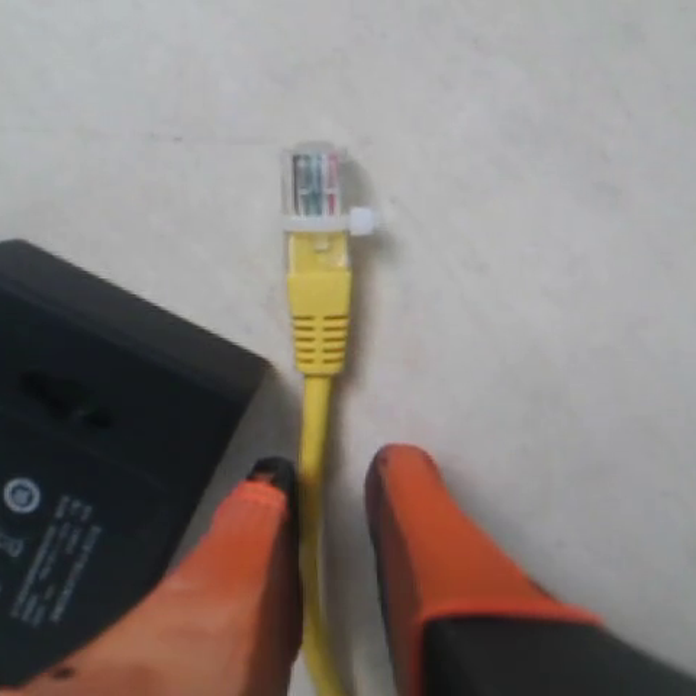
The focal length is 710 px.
Which way along the image's horizontal axis does the plug at (x=312, y=180) need to go to meet the black network box at (x=54, y=463)? Pick left or right.
(A) right (B) left
Answer: B
In screen terms, is the black network box at (x=54, y=463) up or down from the plug at (x=312, y=180)?
(A) down (B) up
Answer: A
If the camera-carrying gripper advances 3.1 cm, do the fingertips stop short of the point even with the plug at (x=312, y=180)?
(A) Yes (B) No
Answer: B
